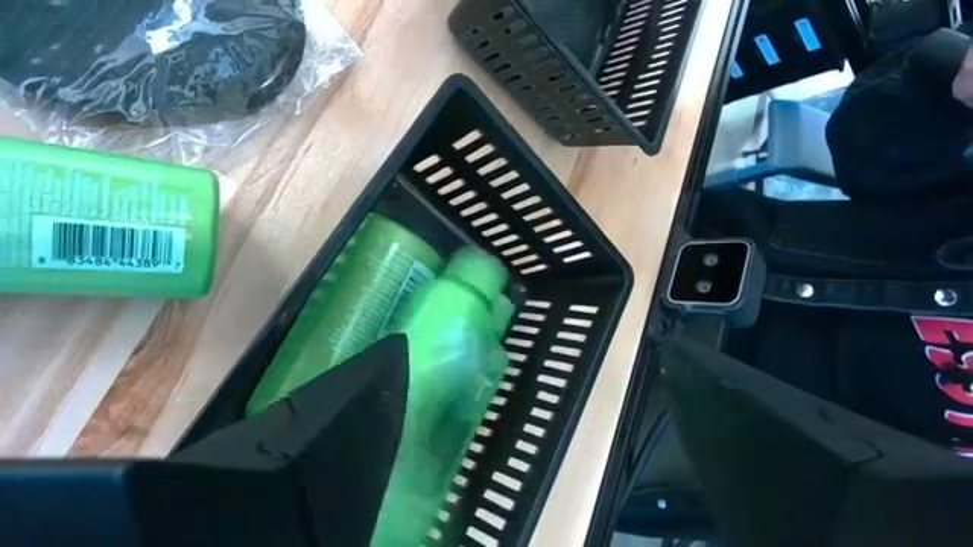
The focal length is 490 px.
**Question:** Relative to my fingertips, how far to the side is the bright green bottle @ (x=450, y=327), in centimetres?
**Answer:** 2.2 centimetres left

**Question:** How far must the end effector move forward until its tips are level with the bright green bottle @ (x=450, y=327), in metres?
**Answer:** 0.042 metres

